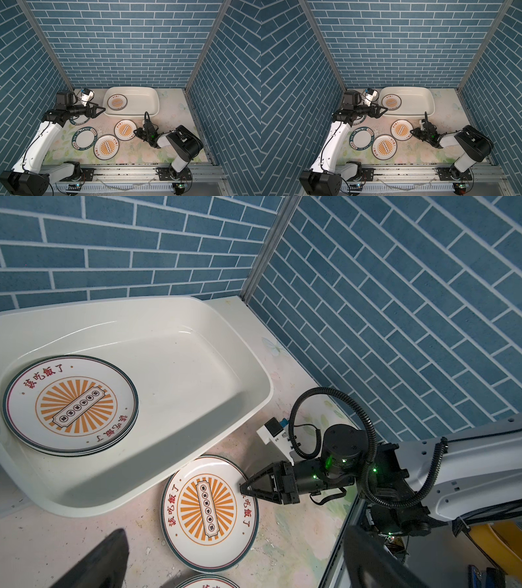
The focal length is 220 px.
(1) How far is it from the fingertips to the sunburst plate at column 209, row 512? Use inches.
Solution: 12.9 inches.
